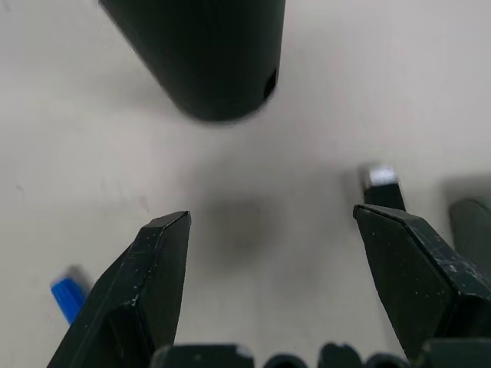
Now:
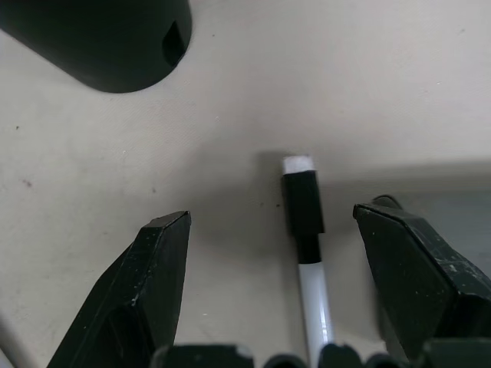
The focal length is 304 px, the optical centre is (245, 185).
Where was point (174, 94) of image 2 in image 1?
[269, 119]
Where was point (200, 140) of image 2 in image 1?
[295, 155]
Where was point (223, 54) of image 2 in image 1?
[309, 86]
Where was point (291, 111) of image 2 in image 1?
[374, 129]
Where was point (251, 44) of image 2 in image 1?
[332, 78]
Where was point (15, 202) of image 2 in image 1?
[131, 211]
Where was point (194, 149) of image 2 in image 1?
[290, 163]
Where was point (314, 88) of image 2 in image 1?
[391, 110]
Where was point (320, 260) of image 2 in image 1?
hidden
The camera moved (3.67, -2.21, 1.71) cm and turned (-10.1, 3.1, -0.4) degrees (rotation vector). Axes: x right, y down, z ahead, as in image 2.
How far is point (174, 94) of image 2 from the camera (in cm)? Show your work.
Match in image 1: (269, 119)
Lens distortion: small
With the camera's turn undone = (269, 119) rotated by (10.1, -3.1, 0.4) degrees = (254, 60)
Disparity in x = 254 − 174 = 80 px
Pixels from centre = 254 − 245 = 9 px
Depth = (focal length × move right − pixels from centre × move ahead) / disparity = (304 × 3.67 − 9 × 1.71) / 80 = (1115.68 − 15.39) / 80 = 1100.29 / 80 = 13.8 cm
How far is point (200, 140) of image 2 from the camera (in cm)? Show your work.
Match in image 1: (295, 155)
Lens distortion: small
With the camera's turn undone = (295, 155) rotated by (10.1, -3.1, 0.4) degrees = (280, 100)
Disparity in x = 280 − 200 = 80 px
Pixels from centre = 280 − 245 = 35 px
Depth = (focal length × move right − pixels from centre × move ahead) / disparity = (304 × 3.67 − 35 × 1.71) / 80 = (1115.68 − 59.85) / 80 = 1055.83 / 80 = 13.2 cm
